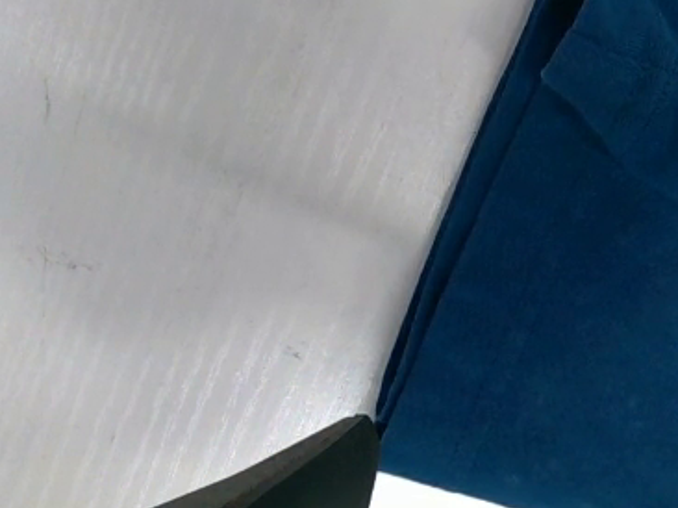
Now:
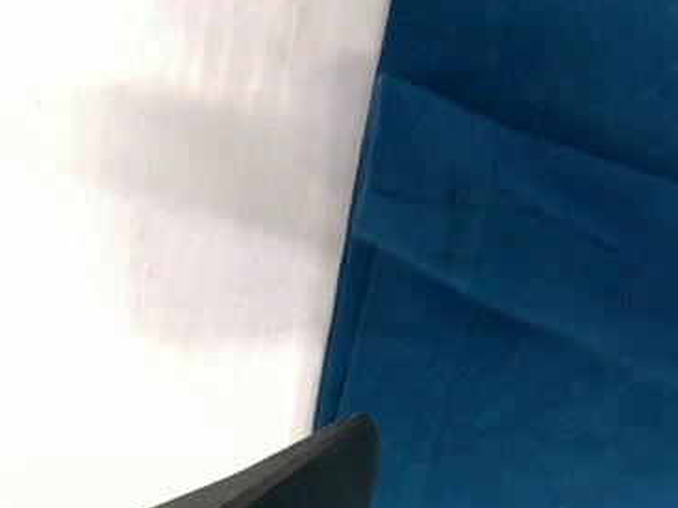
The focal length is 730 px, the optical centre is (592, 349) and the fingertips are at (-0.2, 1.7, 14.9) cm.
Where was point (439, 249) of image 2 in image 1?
[619, 103]
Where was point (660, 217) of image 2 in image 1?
out of view
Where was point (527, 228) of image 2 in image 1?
out of view
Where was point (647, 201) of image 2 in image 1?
out of view
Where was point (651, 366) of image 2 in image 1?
out of view
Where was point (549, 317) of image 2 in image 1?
out of view
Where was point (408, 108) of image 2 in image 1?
out of view
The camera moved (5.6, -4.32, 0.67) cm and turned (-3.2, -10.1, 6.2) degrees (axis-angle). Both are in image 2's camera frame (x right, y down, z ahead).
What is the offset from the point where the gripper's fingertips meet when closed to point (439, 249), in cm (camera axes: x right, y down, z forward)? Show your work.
Match in image 1: (619, 103)
Lens distortion: small
Corrected for the turn = (619, 103) rotated by (3.2, 10.1, -6.2) degrees = (721, 43)
Shift in x = 721 - 439 = 282 px
Pixels from centre = 721 - 592 = 129 px
Depth = (focal length · move right - pixels from centre · move ahead) / shift = (730 · 5.6 - 129 · 0.67) / 282 = (4088 - 86.43) / 282 = 4001.57 / 282 = 14.2 cm
Right of the camera = (x - centre x) · depth / focal length = (439 - 592) · 14.2 / 730 = -3.0 cm
Down from the camera = (y - centre y) · depth / focal length = (249 - 349) · 14.2 / 730 = -1.9 cm
From the fingertips = (right, down, depth) - fingertips = (-3.0, -1.9, 14.2) - (-0.2, 1.7, 14.9) = (-2.8, -3.6, -0.7) cm
Between the fingers? no
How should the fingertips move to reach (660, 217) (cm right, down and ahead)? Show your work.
Match in image 1: out of view, so can't triangulate
Depth by eye ≈ 16.7 cm
Right of the camera = (x - centre x) · depth / focal length = (660 - 592) · 16.7 / 730 = 1.6 cm
Down from the camera = (y - centre y) · depth / focal length = (217 - 349) · 16.7 / 730 = -3.0 cm
From the fingertips = (right, down, depth) - fingertips = (1.6, -3.0, 16.7) - (-0.2, 1.7, 14.9) = (1.8, -4.7, 1.8) cm
Between the fingers? no
